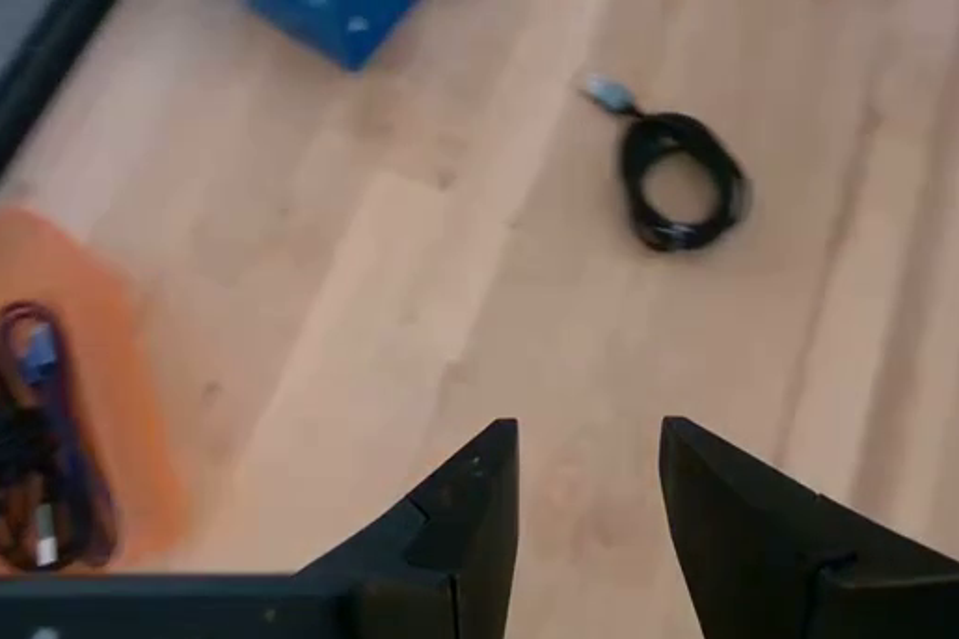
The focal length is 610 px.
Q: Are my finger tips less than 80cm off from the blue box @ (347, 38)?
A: Yes
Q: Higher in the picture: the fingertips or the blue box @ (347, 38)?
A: The blue box @ (347, 38) is higher in the picture.
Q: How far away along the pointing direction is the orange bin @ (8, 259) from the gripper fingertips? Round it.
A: Something like 21cm.
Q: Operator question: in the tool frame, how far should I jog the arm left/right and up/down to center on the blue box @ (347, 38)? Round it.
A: Move the gripper 12cm left and 10cm up.
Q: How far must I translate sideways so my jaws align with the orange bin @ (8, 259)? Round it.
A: Around 29cm left.
